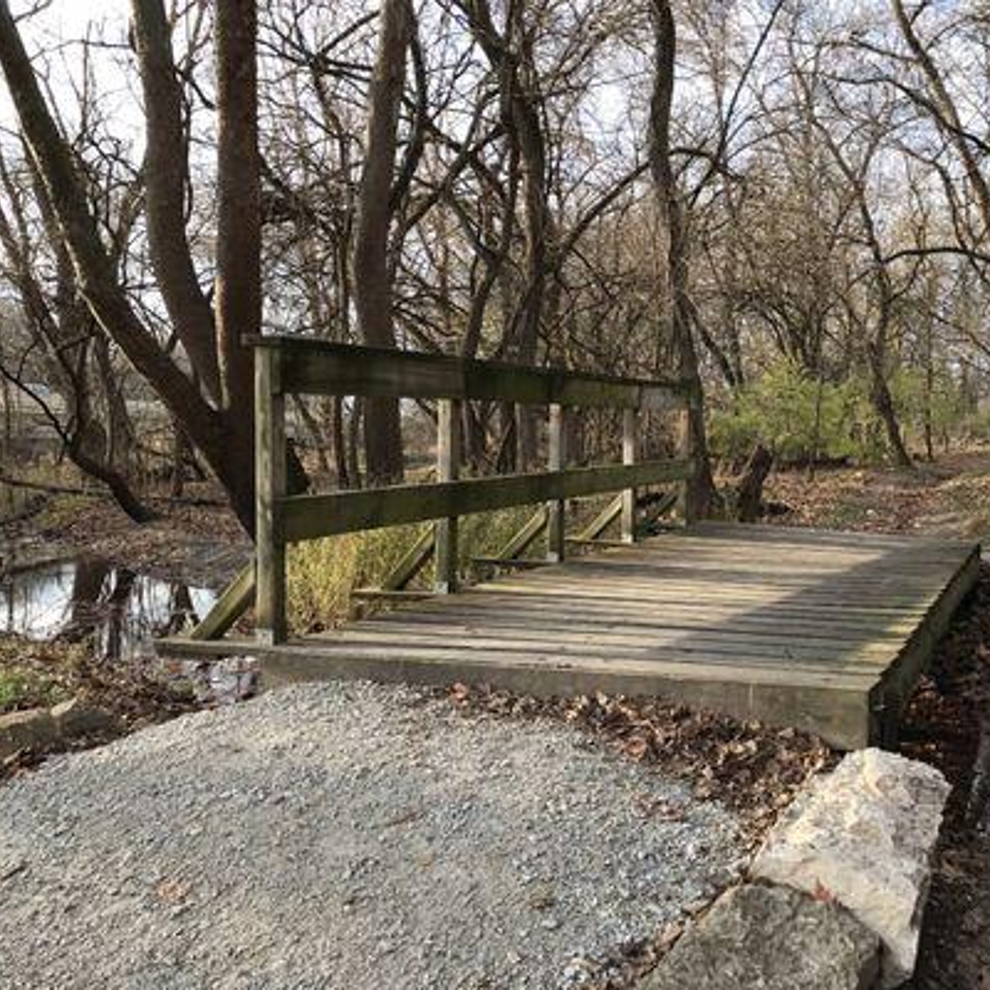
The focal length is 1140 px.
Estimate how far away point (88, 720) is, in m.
4.47
